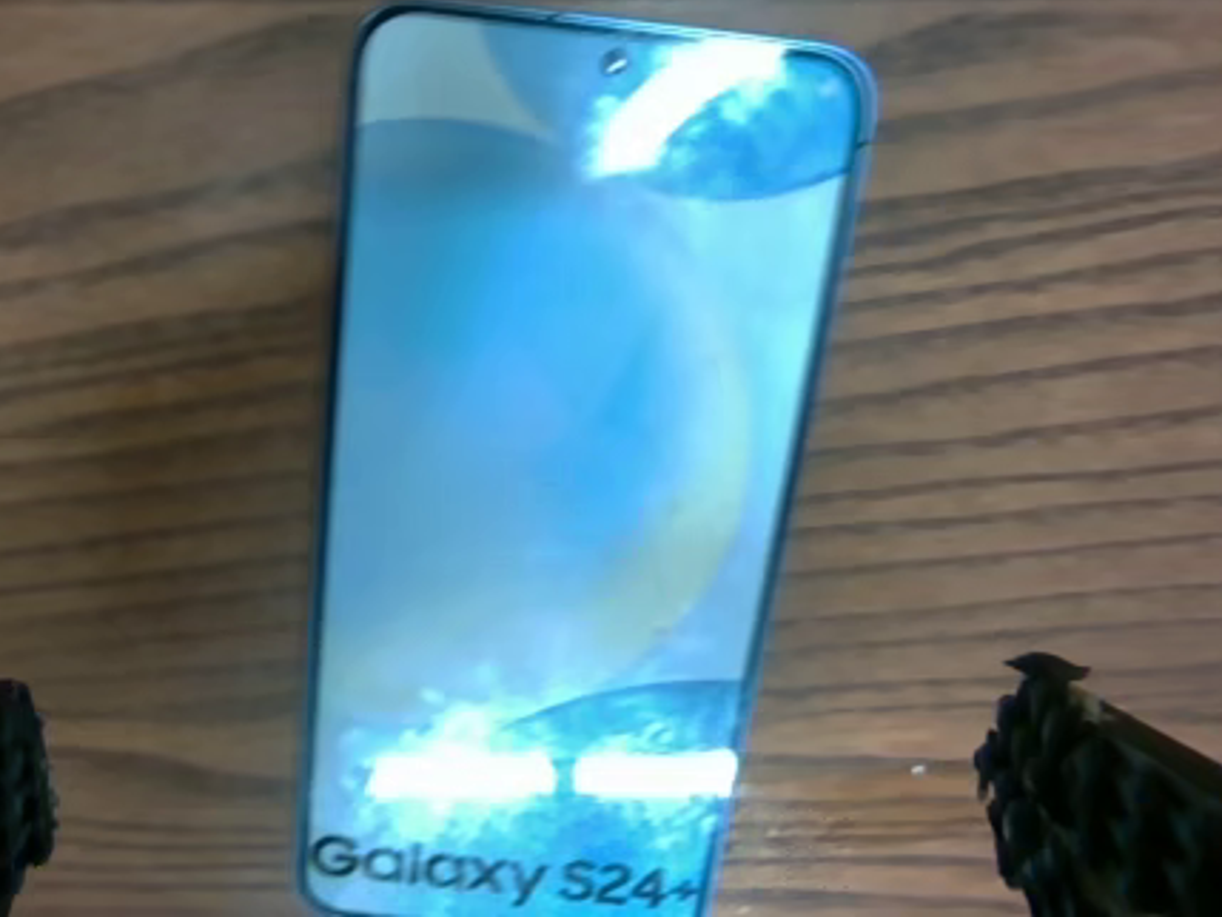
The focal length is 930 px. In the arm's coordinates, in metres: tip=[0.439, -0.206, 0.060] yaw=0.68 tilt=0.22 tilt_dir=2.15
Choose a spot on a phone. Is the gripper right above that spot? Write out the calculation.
Phone: pixel (608, 163)
Going straight down, the gripper lands at: (479, 535)
Offset right in the picture: about 0.019 m
Offset up in the picture: about 0.058 m
Picture right, in the arm's axes = (cos(yaw), sin(yaw)) = (cos(0.68), sin(0.68)) = (0.778, 0.629)
Picture up, in the arm's axes = (-sin(yaw), cos(yaw)) = (-0.629, 0.778)
Move = offset right * picture right + offset up * picture up = 0.019 * (0.778, 0.629) + 0.058 * (-0.629, 0.778) = (-0.022, 0.057) m
Target = tip + move = (0.439, -0.206) + (-0.022, 0.057) = (0.417, -0.149) m
Distance to move = sqrt((-0.022)^2 + 0.057^2) = 0.061 m
Lined up (within 0.02 m)? 0.061 >= 0.02, so no
